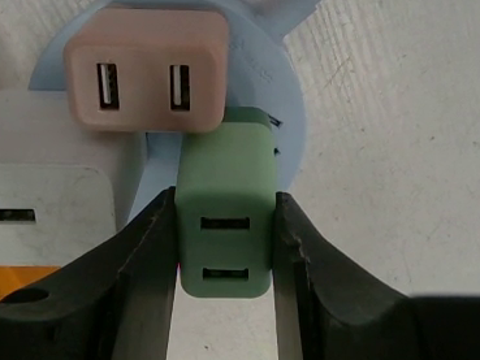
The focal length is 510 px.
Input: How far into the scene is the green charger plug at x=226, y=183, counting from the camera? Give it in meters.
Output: About 0.129 m
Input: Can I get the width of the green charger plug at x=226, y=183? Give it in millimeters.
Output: About 25 mm
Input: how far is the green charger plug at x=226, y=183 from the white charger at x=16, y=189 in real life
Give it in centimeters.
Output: About 5.3 cm
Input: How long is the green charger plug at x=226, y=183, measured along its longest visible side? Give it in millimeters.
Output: About 54 mm
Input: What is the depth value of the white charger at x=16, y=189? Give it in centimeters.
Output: About 12.7 cm
